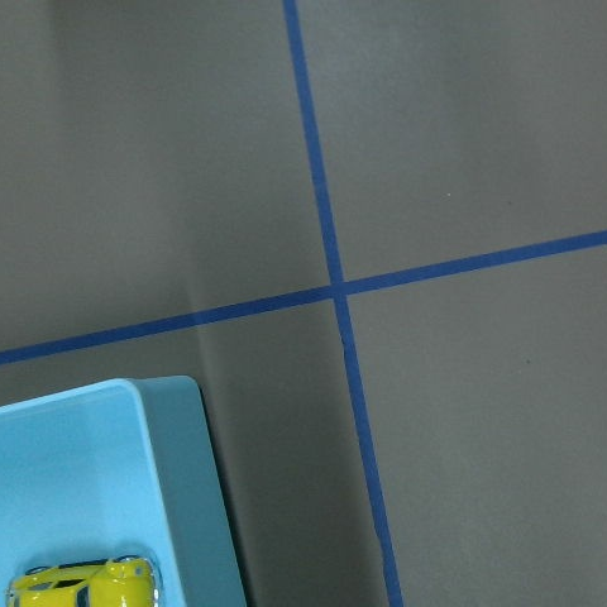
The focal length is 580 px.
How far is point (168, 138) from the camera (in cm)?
45.3
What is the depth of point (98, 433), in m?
0.452
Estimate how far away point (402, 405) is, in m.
0.434
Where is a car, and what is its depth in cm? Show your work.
Location: (108, 582)
Edges: (13, 581), (156, 581)
Apparent size = 156 - 13 = 143 px
Real size ~ 10.6 cm
Depth = focal length * real size / apparent size = 580 * 10.6 / 143 = 43.0 cm
